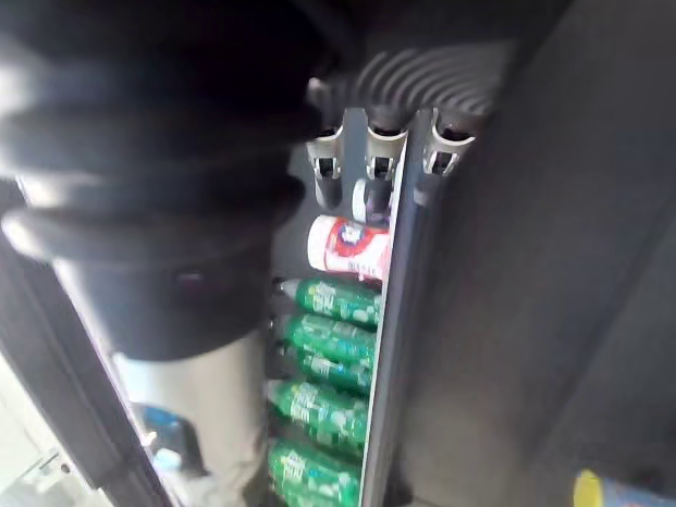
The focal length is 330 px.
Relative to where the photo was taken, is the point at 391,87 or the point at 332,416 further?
the point at 332,416

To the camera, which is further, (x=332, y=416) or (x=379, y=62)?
(x=332, y=416)

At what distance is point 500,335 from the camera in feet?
1.651

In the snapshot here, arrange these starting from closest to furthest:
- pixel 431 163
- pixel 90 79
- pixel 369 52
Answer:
pixel 90 79, pixel 369 52, pixel 431 163

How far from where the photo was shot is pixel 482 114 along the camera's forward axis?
0.084m

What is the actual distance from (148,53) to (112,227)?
2.5 cm

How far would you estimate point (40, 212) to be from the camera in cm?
4.9

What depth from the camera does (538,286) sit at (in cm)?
45.9

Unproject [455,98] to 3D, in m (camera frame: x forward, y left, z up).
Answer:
(0.077, -0.027, 0.035)

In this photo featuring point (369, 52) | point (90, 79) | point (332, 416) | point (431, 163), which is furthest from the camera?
point (332, 416)

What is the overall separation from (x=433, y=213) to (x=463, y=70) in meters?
0.134

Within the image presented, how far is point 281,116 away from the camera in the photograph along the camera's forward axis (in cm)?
5.4

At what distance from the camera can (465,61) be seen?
0.220 feet

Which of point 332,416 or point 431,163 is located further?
point 332,416

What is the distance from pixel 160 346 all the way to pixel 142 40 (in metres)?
0.051

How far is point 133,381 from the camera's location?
67 mm

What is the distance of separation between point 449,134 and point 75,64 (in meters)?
0.108

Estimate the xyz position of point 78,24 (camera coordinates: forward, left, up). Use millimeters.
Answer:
(36, 29, 26)

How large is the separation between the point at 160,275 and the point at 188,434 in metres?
0.043

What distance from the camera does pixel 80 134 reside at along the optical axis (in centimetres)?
4.2

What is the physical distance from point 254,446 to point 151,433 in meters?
0.026

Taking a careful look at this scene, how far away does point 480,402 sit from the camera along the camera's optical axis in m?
0.563

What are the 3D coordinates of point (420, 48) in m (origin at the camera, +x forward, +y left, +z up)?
(0.063, -0.015, 0.038)
